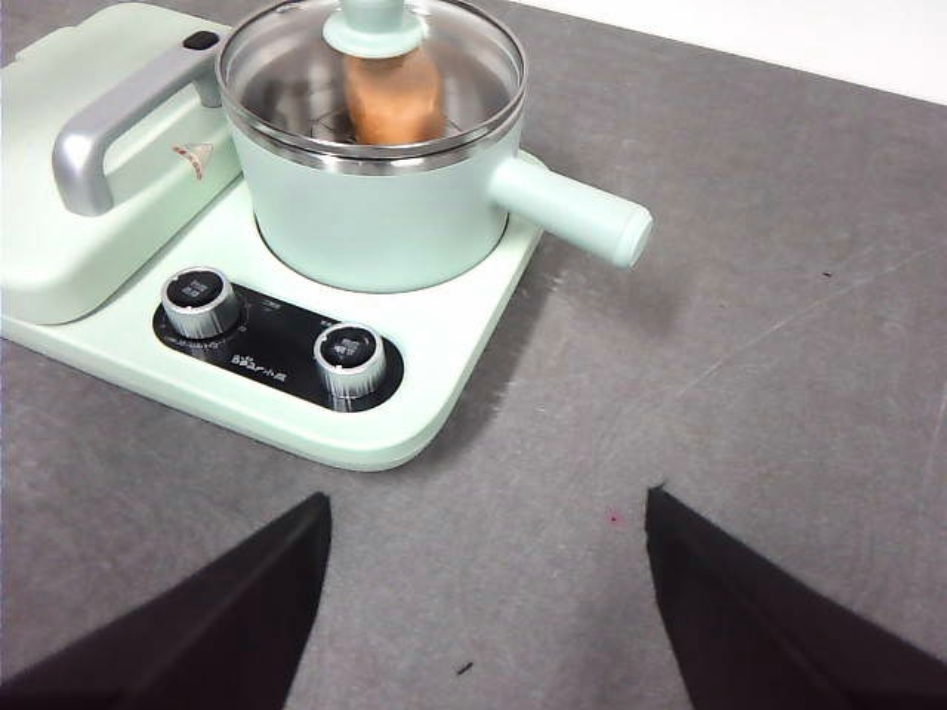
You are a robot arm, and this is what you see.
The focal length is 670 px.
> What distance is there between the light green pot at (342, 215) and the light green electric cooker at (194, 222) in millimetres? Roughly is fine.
120 millimetres
